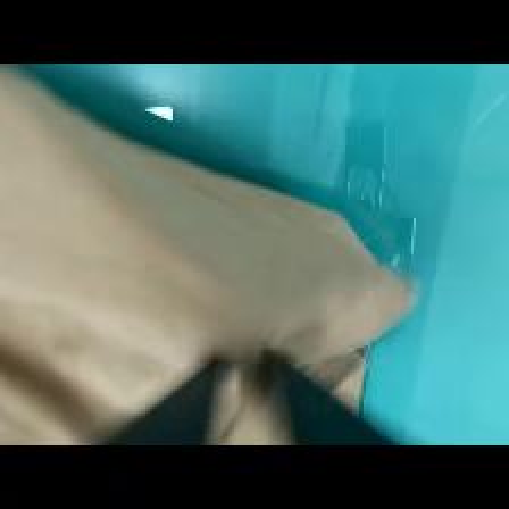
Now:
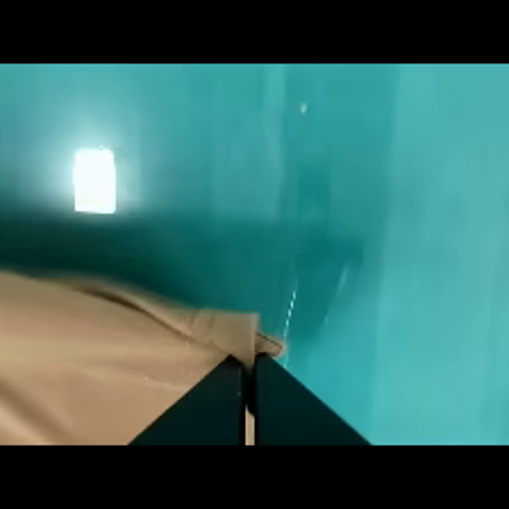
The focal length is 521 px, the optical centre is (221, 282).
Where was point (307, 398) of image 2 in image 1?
on the gripper
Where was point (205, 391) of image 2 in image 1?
on the gripper
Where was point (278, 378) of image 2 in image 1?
on the gripper
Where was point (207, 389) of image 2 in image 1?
on the gripper
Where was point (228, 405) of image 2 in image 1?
on the gripper
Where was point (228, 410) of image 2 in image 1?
on the gripper
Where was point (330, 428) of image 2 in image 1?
on the gripper
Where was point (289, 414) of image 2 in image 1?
on the gripper
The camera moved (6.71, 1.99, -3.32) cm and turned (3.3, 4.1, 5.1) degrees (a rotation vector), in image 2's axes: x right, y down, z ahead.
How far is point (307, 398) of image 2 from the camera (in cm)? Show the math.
Match in image 1: it moves with the camera, so can't triangulate
Estimated depth ≈ 12.7 cm
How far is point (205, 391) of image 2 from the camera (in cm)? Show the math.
Match in image 1: it moves with the camera, so can't triangulate
Estimated depth ≈ 13.1 cm
